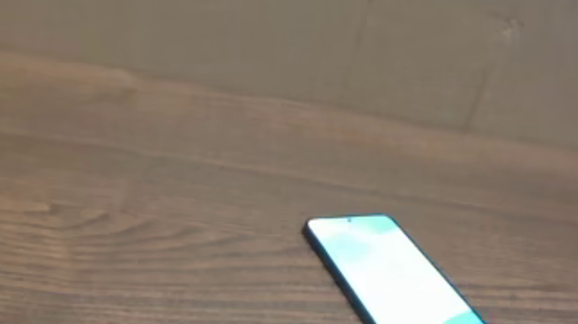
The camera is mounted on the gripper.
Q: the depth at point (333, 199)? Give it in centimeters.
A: 47.7 cm
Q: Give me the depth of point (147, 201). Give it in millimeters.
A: 409 mm
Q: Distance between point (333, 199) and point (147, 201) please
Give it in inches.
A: 6.0 in
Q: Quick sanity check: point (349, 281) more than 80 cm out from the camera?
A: nope
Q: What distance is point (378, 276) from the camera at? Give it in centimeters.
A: 39.4 cm
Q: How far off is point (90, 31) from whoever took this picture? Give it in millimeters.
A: 582 mm
